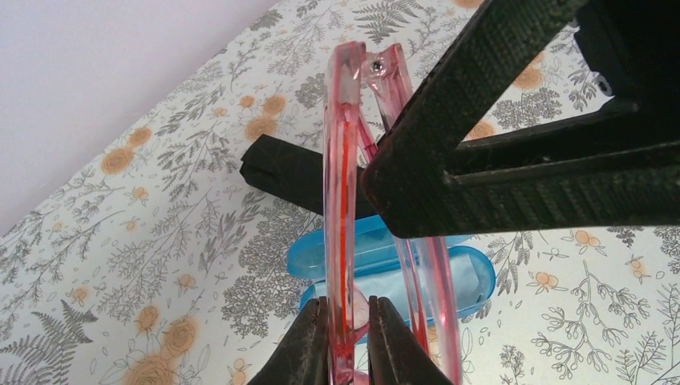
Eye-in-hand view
Tell me the distance from the viewpoint to the point at [142, 291].
0.332 m
What's the range from the camera to the case at [473, 269]?
0.300 m
distance from camera to the point at [554, 116]?
0.383 m
Range to the point at [79, 245]?
0.366 m
From where the camera stands, is the point at [30, 150] or the point at [580, 326] closer?
The point at [580, 326]
What's the straight distance from the case at [473, 269] over to the point at [627, 292]?
0.124 m
How much distance separates the camera from the point at [278, 187]?
0.347 m
